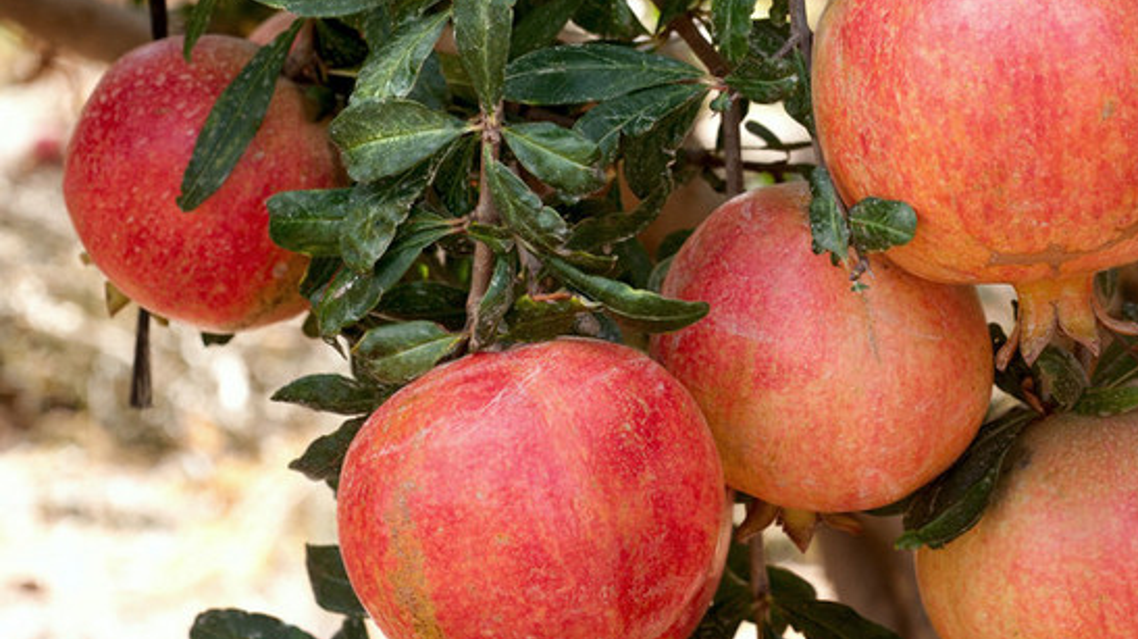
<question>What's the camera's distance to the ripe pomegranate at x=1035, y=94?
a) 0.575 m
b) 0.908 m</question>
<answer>a</answer>
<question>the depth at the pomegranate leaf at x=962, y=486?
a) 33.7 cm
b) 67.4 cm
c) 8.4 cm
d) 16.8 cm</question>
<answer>b</answer>
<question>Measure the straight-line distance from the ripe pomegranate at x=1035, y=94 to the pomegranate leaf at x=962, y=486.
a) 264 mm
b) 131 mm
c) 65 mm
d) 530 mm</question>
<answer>b</answer>
